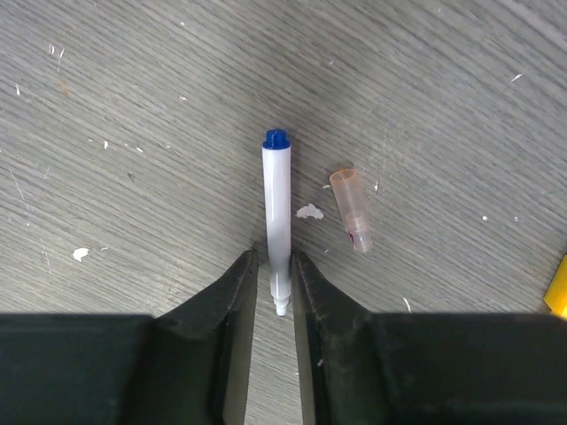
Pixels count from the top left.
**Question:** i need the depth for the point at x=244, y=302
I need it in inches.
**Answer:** The camera is 3.5 inches from the point at x=244, y=302.

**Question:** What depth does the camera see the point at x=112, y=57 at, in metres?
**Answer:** Somewhere near 0.117 metres.

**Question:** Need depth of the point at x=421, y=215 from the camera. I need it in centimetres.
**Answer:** 13.6 centimetres from the camera.

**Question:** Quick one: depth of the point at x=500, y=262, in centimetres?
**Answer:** Approximately 14.3 centimetres.

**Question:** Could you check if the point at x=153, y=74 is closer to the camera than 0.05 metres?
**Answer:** no

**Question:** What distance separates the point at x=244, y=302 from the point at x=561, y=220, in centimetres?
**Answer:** Roughly 12.7 centimetres in a straight line.

